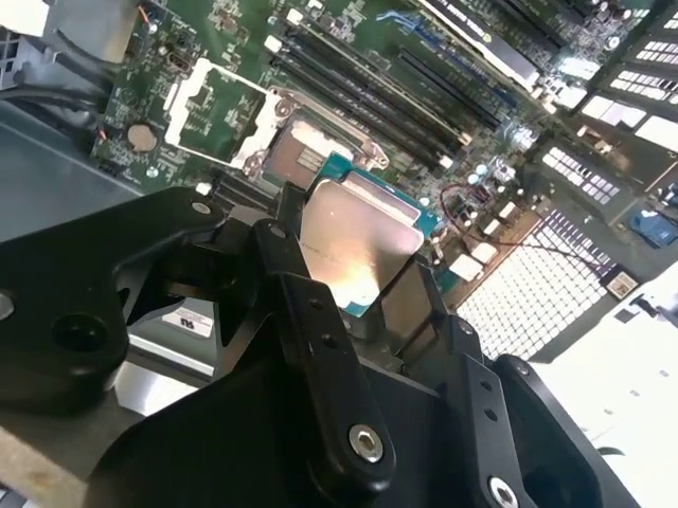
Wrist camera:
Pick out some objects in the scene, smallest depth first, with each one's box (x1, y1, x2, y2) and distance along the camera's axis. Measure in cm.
black ram slot: [496, 0, 567, 52], 27.5 cm
black ram slot: [398, 47, 501, 130], 28.0 cm
black ram slot: [289, 32, 464, 151], 28.5 cm
black ram slot: [271, 56, 439, 168], 28.9 cm
green motherboard: [92, 0, 635, 206], 29.3 cm
black ram slot: [287, 42, 453, 156], 29.7 cm

